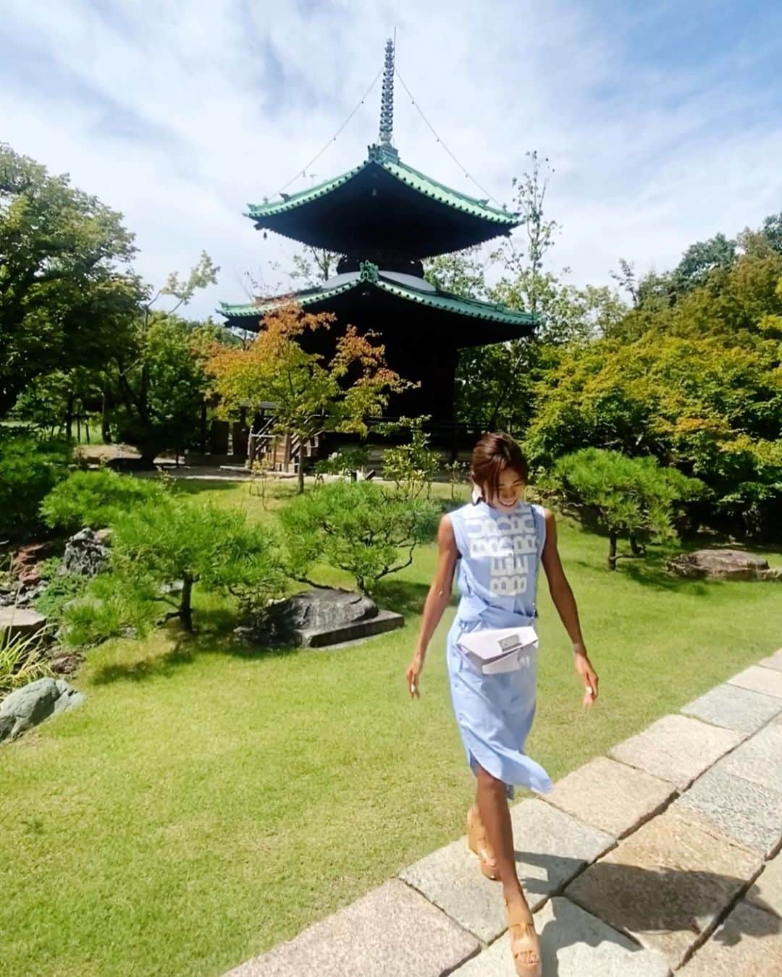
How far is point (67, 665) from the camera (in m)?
4.35
